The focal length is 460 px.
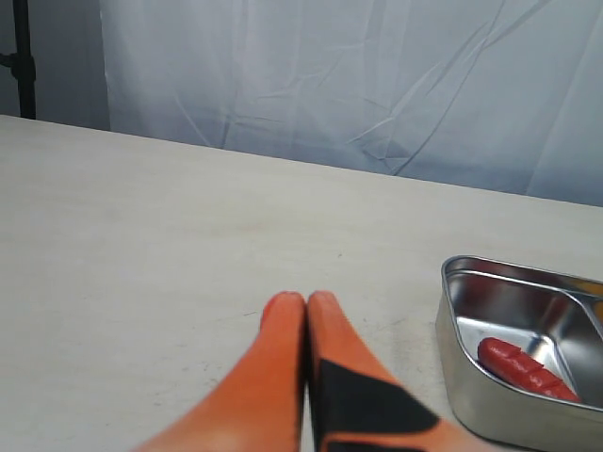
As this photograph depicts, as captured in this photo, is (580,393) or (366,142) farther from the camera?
(366,142)

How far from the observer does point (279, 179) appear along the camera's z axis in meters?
0.630

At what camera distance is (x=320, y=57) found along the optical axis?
2.259ft

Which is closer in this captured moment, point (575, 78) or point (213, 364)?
point (213, 364)

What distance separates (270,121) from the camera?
740 mm

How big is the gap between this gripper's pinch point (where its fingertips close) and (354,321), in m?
0.302

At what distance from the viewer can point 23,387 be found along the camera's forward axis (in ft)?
0.999

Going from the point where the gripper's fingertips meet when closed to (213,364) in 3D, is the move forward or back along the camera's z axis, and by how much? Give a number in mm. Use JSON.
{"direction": "forward", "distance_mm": 225}

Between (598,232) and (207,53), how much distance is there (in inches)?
24.23

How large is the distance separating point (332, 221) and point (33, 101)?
61.6 cm

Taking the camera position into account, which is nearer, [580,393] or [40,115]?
[580,393]

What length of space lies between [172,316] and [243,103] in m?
0.430

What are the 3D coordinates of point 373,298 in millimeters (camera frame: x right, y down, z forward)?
(70, 88, 443)

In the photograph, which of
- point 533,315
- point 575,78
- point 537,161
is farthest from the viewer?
point 537,161

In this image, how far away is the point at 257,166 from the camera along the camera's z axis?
65.5cm

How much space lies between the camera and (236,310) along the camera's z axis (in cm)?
39.7

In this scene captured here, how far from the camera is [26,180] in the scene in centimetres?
52.3

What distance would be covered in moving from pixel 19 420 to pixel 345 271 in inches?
11.52

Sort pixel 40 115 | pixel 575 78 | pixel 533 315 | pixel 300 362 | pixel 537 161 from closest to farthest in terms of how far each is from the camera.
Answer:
pixel 300 362, pixel 533 315, pixel 575 78, pixel 537 161, pixel 40 115

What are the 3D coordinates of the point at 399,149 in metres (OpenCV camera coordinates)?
(0.163, -0.091, 0.754)

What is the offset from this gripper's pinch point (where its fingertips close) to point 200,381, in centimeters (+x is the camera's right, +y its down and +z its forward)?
(-7.2, 9.3, 21.1)

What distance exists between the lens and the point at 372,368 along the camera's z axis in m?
0.081

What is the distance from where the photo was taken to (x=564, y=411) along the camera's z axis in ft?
0.970

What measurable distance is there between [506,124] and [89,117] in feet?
2.286

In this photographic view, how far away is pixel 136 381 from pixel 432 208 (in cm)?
44.0

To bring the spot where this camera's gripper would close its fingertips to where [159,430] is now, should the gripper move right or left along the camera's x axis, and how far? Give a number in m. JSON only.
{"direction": "left", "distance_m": 0.090}

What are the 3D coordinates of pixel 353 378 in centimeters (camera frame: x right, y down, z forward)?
(0.9, 2.9, 7.8)
